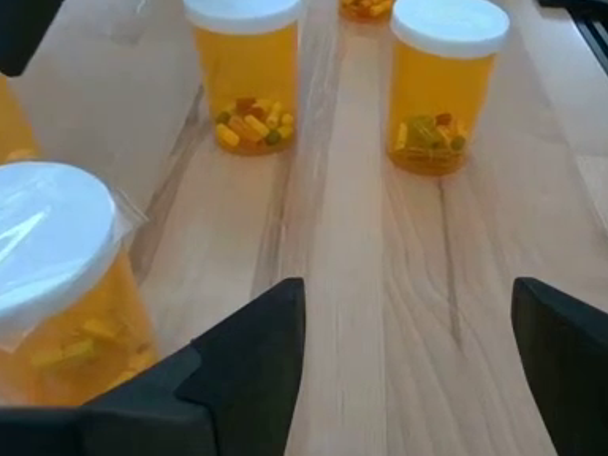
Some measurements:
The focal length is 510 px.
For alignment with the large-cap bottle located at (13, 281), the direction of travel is left.
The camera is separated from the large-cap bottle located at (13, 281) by 10 cm.
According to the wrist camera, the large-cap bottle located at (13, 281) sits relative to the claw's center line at 1 cm up.
